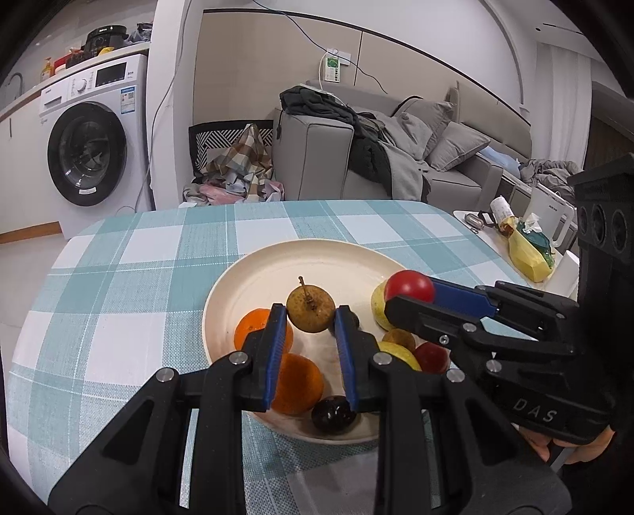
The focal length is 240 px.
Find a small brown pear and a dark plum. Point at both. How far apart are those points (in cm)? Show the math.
Small brown pear: pixel (311, 311), depth ≈ 13.4 cm
Dark plum: pixel (333, 414), depth ≈ 14.3 cm
Difference across the image ≈ 8.3 cm
Depth difference = 14.3 - 13.4 = 0.9 cm
Distance = √(difference across the image² + depth difference²) = √(8.3² + 0.9²) = 8.3 cm
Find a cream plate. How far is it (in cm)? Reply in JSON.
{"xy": [222, 301], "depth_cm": 22.9}
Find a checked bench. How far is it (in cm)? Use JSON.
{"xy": [119, 301], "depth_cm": 22.3}
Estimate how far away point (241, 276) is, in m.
0.260
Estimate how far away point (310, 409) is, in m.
0.160
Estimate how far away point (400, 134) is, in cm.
135.4
